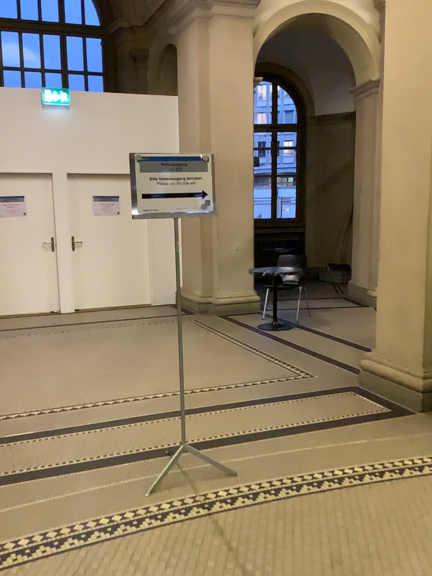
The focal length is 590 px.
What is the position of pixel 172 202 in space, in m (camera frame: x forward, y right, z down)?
(3.09, -0.23, -0.45)

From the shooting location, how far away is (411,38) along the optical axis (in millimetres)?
4169

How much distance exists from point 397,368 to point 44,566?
2.96m

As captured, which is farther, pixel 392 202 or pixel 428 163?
pixel 392 202

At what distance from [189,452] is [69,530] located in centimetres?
100

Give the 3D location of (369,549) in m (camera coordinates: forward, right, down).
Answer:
(2.51, 0.65, 1.11)

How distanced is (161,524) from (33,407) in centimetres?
195

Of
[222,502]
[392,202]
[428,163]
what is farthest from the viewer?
[392,202]

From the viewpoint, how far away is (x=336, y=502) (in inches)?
115

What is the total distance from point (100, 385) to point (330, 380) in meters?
1.90

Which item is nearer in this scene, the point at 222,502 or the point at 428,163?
the point at 222,502

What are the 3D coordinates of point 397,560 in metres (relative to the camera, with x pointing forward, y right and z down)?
(2.43, 0.74, 1.12)

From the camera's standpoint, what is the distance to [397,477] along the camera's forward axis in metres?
3.18

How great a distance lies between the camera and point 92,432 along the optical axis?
385 cm

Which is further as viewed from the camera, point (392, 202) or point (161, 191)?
point (392, 202)

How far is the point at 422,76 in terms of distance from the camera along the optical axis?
4070 mm

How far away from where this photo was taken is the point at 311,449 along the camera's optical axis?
3.55m

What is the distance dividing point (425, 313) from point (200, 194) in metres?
2.06

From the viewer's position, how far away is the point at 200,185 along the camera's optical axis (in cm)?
312

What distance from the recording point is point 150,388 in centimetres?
477

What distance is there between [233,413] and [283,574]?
1.86m

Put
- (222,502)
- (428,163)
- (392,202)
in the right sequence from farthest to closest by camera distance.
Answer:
(392,202), (428,163), (222,502)

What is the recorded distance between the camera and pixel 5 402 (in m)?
4.43
